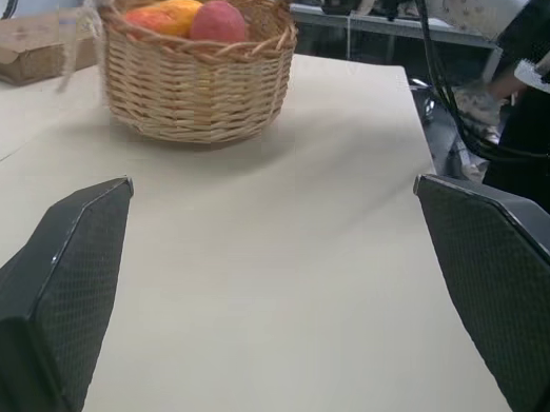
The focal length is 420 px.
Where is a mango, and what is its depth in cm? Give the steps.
Pixel: (219, 21)
Edge pixels: (193, 21), (244, 21)
Apparent size = 244 - 193 = 51 px
Actual size ~ 5.1 cm
Depth = focal length * actual size / apparent size = 420 * 5.1 / 51 = 42.0 cm
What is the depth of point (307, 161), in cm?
40.0
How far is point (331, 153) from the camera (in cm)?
41.9
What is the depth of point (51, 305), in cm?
6.0
